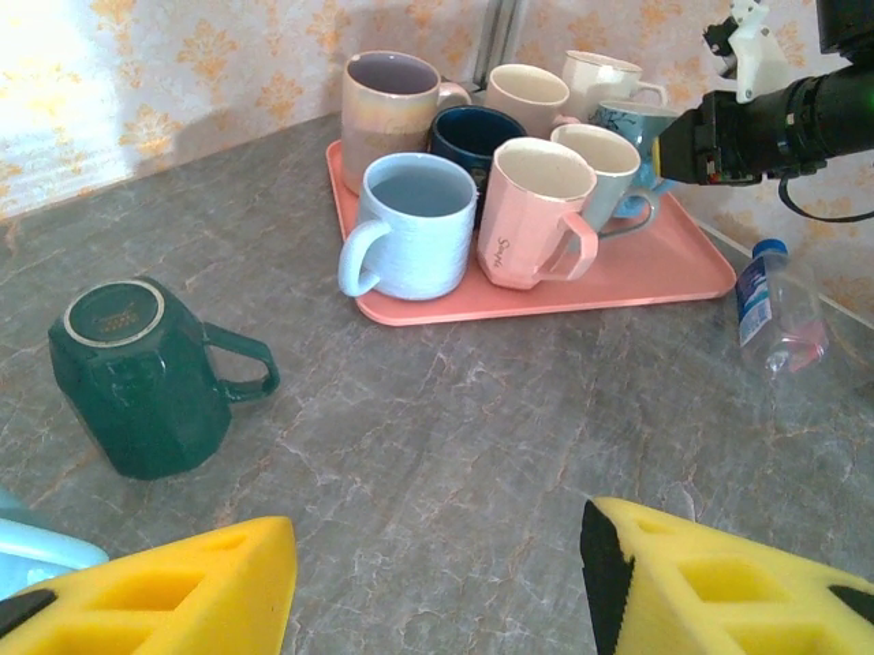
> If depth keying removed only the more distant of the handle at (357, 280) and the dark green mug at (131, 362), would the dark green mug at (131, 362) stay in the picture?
Yes.
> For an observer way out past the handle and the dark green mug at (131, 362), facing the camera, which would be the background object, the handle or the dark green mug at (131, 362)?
The dark green mug.
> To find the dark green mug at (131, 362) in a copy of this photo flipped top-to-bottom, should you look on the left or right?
Left.
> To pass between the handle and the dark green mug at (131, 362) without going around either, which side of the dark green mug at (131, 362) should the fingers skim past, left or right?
Right.
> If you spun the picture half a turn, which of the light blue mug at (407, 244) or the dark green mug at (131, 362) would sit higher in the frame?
The dark green mug.
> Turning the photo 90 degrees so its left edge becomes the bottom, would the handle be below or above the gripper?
Below.
